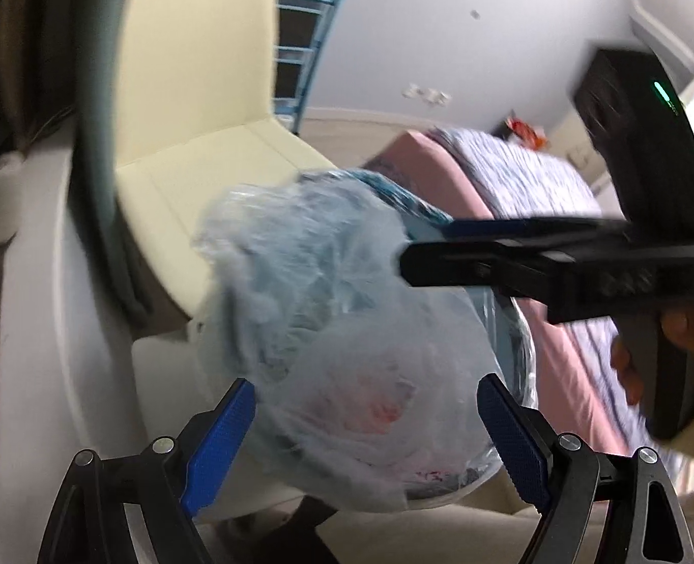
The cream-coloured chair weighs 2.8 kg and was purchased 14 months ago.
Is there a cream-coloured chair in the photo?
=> Yes, there is.
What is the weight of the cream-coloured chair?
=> 2.8 kg
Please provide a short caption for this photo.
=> Gripper facing a bag-lined bin
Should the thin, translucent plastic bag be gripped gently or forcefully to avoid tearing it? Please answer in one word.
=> Gently
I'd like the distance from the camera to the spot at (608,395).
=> approx. 2.0 ft
